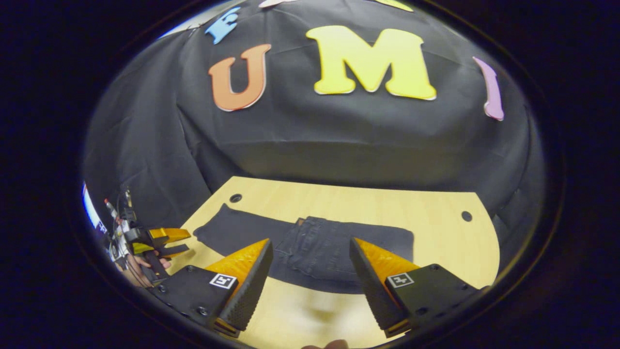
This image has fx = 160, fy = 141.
Q: camera to the surface at x=295, y=238 longer than camera to the wooden table at x=387, y=208? Yes or no?
A: No
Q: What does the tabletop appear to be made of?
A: The tabletop appears to be made of light-coloured wood or a wood laminate.
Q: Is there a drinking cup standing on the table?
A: No, there is not.
Q: Is it the surface at x=279, y=116 or the surface at x=395, y=219 that's farther from the camera? Answer in a sentence.
A: Of the surface at x=279, y=116 and the surface at x=395, y=219, the more distant from the viewpoint is the surface at x=279, y=116.
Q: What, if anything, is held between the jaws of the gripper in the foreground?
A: Nothing is held between the jaws, which are open and apart.
